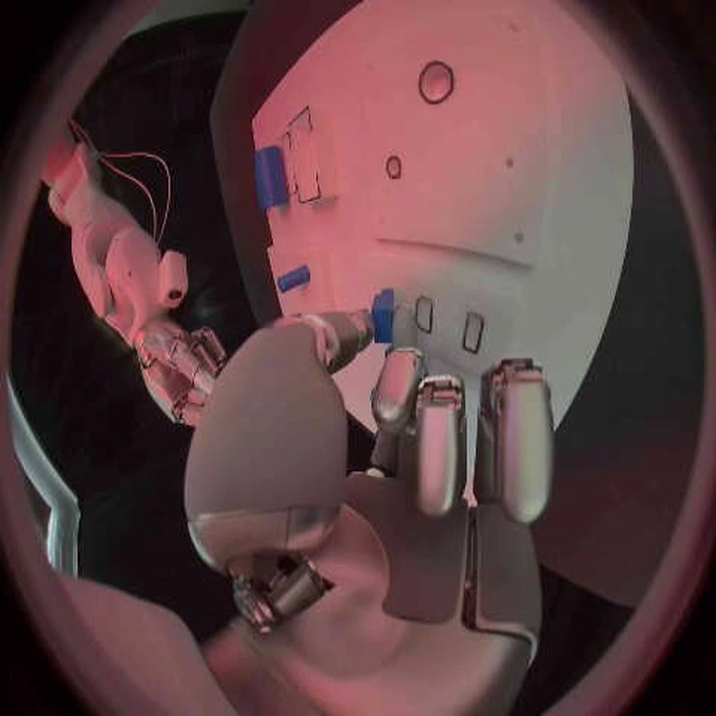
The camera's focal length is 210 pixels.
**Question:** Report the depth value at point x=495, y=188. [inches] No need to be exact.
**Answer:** Maybe 3 in.

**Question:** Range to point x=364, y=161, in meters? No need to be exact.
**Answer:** Close to 0.13 m.

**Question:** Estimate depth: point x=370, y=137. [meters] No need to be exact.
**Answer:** Maybe 0.11 m.

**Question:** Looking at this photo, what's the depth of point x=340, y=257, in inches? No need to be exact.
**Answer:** Somewhere near 7 in.

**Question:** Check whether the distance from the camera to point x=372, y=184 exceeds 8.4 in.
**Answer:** No

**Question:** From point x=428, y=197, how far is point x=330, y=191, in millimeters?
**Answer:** Roughly 92 mm.

